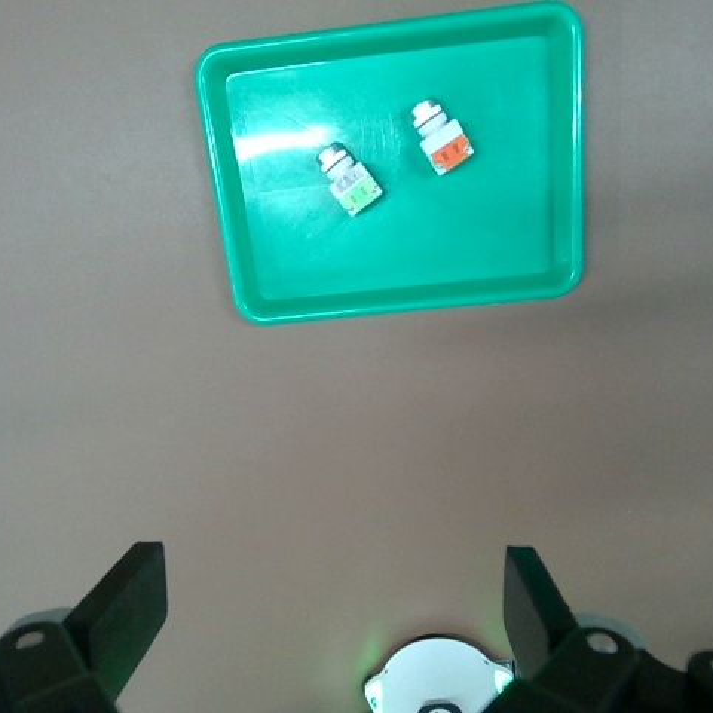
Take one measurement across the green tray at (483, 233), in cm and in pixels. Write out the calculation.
True span ≈ 33.3 cm
Edge pixels: (216, 189), (579, 146)
Apparent span = √((579 - 216)² + (189 - 146)²) = 366 px
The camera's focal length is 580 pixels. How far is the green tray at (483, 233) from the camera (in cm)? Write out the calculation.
Depth = focal length × true span / apparent span = 580 × 33.3 / 366 = 52.8 cm
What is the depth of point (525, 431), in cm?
62.3
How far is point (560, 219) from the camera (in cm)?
54.4
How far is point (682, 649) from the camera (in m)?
0.708
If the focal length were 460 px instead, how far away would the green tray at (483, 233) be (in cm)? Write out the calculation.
Depth = focal length × true span / apparent span = 460 × 33.3 / 366 = 41.9 cm
